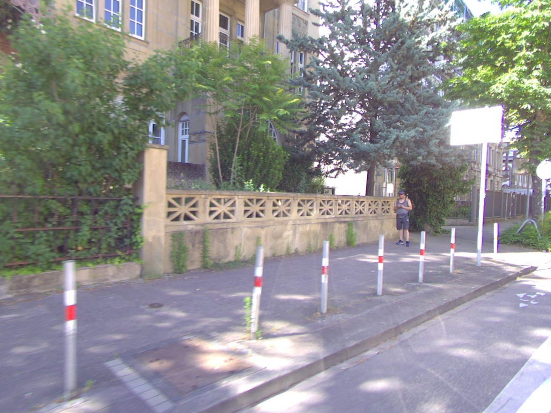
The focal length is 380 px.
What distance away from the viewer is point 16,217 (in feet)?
15.1

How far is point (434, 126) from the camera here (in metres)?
11.5

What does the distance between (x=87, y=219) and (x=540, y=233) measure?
47.8 ft

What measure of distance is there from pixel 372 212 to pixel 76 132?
917cm

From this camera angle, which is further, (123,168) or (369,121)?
(369,121)

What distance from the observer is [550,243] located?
44.5 ft

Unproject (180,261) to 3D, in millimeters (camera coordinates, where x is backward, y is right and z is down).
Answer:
(-6397, -1621, 904)

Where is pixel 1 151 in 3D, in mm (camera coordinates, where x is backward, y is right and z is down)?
(-4587, -3511, -678)

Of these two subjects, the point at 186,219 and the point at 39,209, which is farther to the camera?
the point at 186,219

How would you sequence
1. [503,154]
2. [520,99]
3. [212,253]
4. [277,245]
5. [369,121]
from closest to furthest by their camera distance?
1. [212,253]
2. [277,245]
3. [369,121]
4. [520,99]
5. [503,154]

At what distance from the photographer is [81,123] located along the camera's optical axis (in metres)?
5.01

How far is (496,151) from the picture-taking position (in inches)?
2112

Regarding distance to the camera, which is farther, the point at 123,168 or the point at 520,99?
the point at 520,99

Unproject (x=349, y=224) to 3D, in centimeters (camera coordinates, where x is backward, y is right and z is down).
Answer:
(-1094, 203, 48)

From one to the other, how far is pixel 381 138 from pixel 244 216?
6088mm

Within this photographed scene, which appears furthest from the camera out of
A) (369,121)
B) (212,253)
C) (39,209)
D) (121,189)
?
(369,121)

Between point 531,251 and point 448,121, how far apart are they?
197 inches

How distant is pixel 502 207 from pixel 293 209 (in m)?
24.2

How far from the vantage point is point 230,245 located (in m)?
7.35

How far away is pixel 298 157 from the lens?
1331cm

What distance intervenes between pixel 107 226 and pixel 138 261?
71cm

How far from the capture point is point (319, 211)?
32.2 ft

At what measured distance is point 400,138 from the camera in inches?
434
